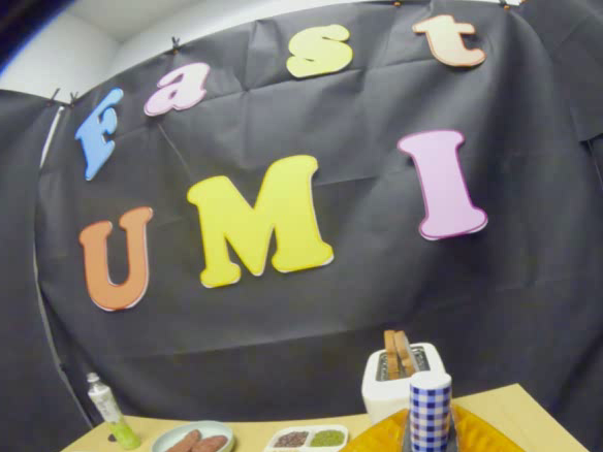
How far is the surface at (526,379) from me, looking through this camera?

approx. 57.3cm

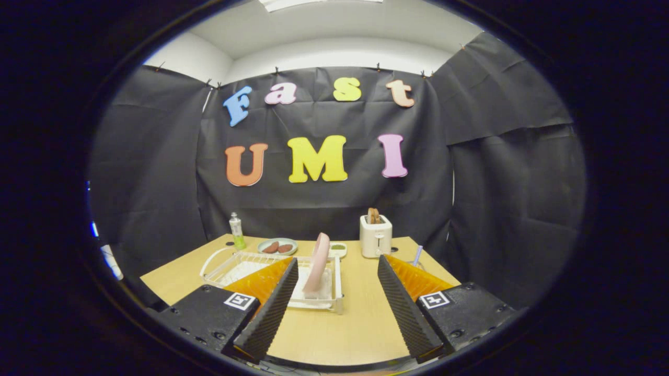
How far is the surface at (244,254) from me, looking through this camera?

approx. 54.0cm

